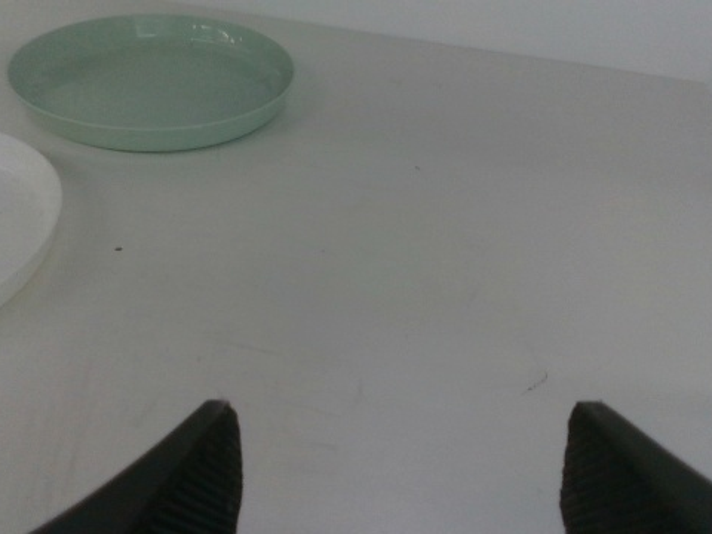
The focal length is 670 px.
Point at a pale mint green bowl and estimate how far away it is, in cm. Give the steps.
Pixel: (132, 82)
Endpoints: (11, 83), (289, 83)
Span in pixels = 289 - 11 = 278 px
Physical span ≈ 17.9 cm
Depth = focal length · physical span / span in pixels = 670 · 17.9 / 278 = 43.1 cm
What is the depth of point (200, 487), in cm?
9.2
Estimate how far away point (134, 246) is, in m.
0.339
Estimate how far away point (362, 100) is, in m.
0.498
